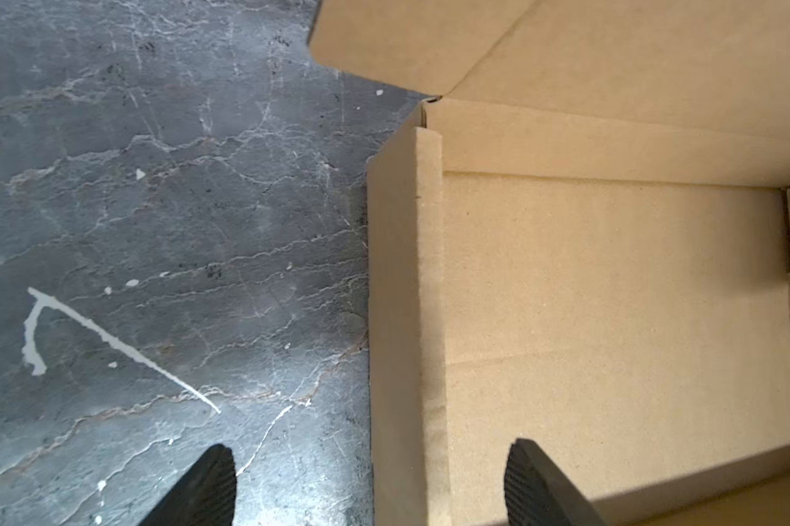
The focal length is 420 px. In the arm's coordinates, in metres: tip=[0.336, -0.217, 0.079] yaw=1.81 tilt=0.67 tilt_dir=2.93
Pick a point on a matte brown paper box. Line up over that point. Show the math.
Matte brown paper box: pixel (679, 47)
Spot straight below the gripper: (307, 402)
Error right in the picture: about 0.051 m
Error up in the picture: about 0.084 m
Picture right, in the arm's axes = (cos(yaw), sin(yaw)) = (cos(1.81), sin(1.81)) = (-0.237, 0.972)
Picture up, in the arm's axes = (-sin(yaw), cos(yaw)) = (-0.972, -0.237)
Move = error right * picture right + error up * picture up = 0.051 * (-0.237, 0.972) + 0.084 * (-0.972, -0.237) = (-0.094, 0.030) m
Target = tip + move = (0.336, -0.217) + (-0.094, 0.030) = (0.242, -0.187) m
Distance to move = sqrt((-0.094)^2 + 0.030^2) = 0.099 m
Lined up already (within 0.02 m)? 0.099 >= 0.02, so no
